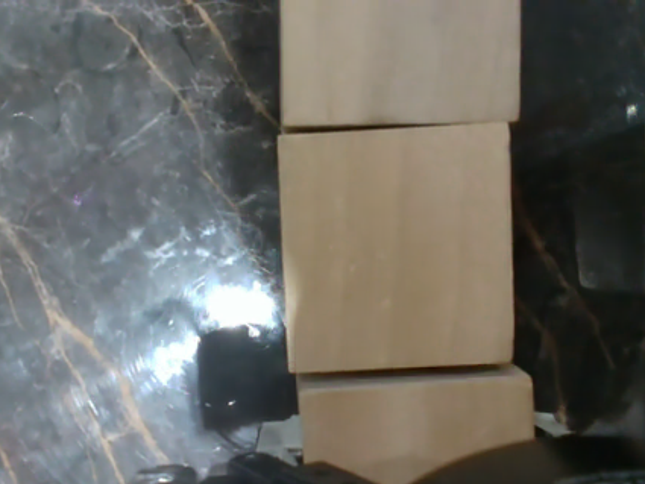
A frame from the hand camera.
The block seen at <395, 191> is approximately 0.057 meters in width.
The block seen at <395, 191> has a depth from the camera of 0.170 meters.
